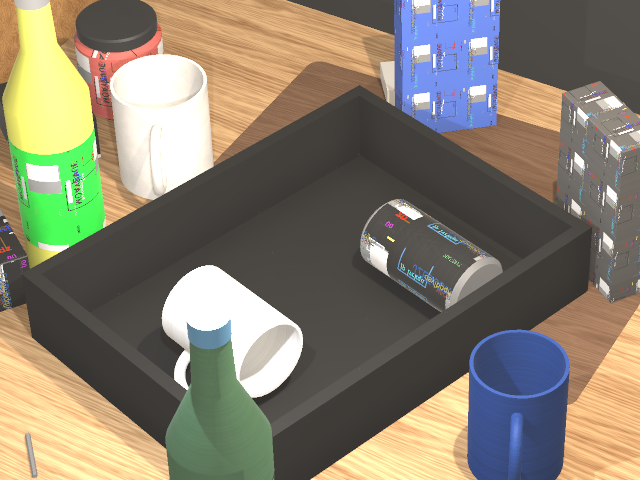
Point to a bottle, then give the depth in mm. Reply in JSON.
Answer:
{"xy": [217, 410], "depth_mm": 1403}

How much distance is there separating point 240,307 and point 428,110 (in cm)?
39.6

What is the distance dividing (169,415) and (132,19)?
512mm

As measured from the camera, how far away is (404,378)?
1.690 meters

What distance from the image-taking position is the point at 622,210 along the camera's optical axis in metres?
1.752

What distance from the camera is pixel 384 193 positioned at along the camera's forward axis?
1944mm

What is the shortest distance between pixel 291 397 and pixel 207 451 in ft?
1.073

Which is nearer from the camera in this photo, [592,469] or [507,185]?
[592,469]

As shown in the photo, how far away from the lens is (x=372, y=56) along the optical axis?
83.72 inches

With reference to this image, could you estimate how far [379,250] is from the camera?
5.947 feet

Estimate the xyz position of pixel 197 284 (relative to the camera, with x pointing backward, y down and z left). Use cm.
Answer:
(-171.9, 3.8, 10.4)

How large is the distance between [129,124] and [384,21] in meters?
0.637

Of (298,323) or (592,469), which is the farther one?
(298,323)

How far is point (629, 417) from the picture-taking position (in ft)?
5.604

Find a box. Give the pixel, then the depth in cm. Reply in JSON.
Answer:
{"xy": [603, 183], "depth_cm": 175.9}

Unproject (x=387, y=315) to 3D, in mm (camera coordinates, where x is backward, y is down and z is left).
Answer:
(-1810, 67, -60)

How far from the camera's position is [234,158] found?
1875 mm

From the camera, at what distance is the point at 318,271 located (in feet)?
6.100
